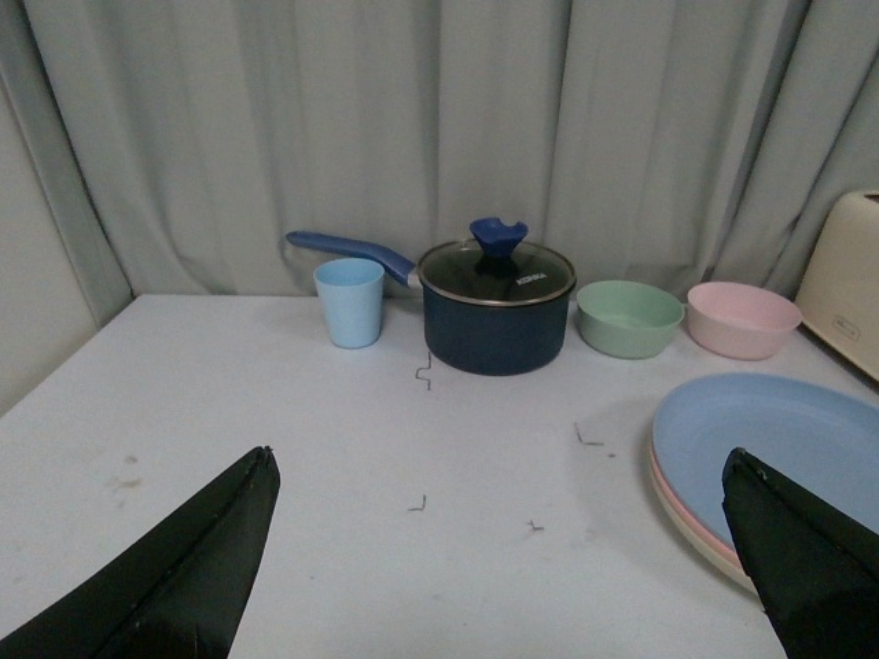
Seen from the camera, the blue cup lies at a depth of 0.631 m.
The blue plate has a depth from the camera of 0.472 m.
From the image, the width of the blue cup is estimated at 0.064 m.
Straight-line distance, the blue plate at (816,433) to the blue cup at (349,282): 0.483 m.
